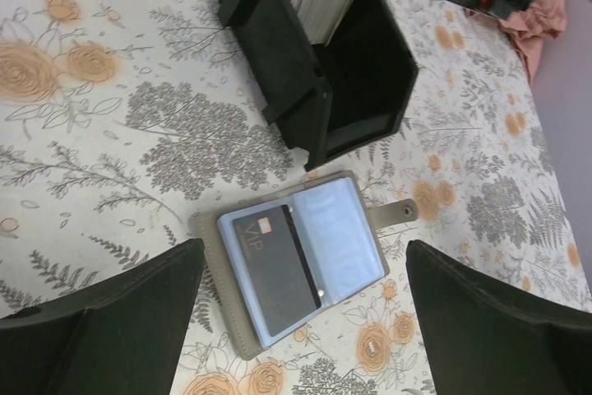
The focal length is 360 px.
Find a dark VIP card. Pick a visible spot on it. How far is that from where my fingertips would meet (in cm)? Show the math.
Where the fingertips would meet: pixel (305, 246), depth ≈ 14.9 cm
Dark VIP card: pixel (266, 232), depth ≈ 26.0 cm
Ahead = object depth - fingertip depth = 26.0 - 14.9 = 11.1 cm
Right of the fingertips ≈ -3.0 cm
Down from the fingertips ≈ 0.4 cm
Total distance = √(ahead² + right² + down²) = √(11.1² + (-3.0)² + 0.4²) = 11.5 cm
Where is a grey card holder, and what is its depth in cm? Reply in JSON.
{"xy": [252, 341], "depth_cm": 24.0}
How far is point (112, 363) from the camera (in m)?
0.080
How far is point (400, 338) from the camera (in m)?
0.329
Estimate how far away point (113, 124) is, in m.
0.233
